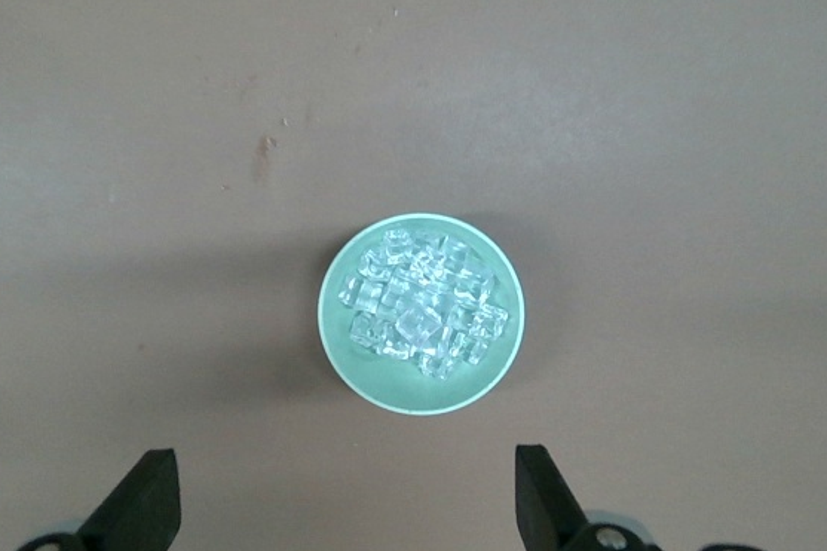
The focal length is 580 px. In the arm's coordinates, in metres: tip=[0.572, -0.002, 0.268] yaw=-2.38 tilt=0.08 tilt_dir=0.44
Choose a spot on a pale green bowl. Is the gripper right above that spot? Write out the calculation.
Pale green bowl: pixel (389, 383)
Where the gripper would land: (392, 303)
Gap right in the picture ≈ -0.002 m
Gap up in the picture ≈ -0.056 m
Picture right, in the arm's axes = (cos(yaw), sin(yaw)) = (cos(-2.38), sin(-2.38)) = (-0.724, -0.690)
Picture up, in the arm's axes = (-sin(yaw), cos(yaw)) = (0.690, -0.724)
Move = gap right · picture right + gap up · picture up = -0.002 · (-0.724, -0.690) + (-0.056) · (0.690, -0.724) = (-0.037, 0.042) m
Target = tip + move = (0.572, -0.002) + (-0.037, 0.042) = (0.535, 0.040) m
Length of the move = √((-0.037)² + 0.042²) = 0.056 m
Lined up (within 0.02 m)? 0.056 ≥ 0.02, so no
